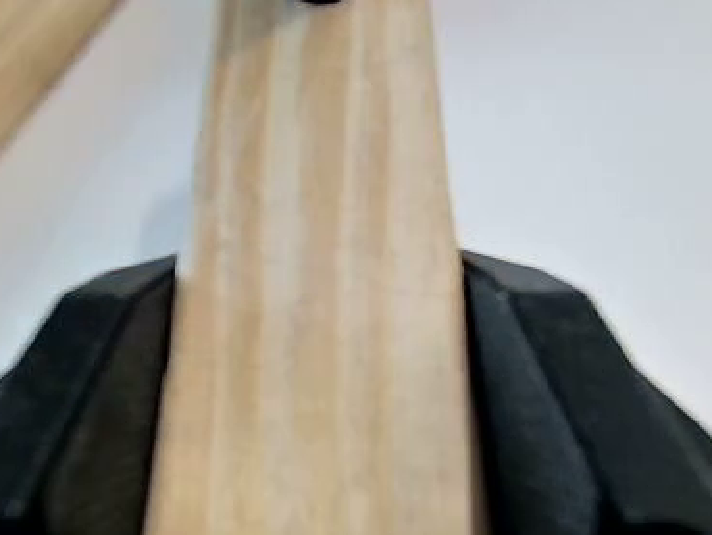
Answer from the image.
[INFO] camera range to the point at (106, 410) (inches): 2.5
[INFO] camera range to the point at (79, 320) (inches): 2.7
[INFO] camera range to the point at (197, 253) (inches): 3.5
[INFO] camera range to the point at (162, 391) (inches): 3.1
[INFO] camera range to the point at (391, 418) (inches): 3.0
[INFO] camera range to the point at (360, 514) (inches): 2.8
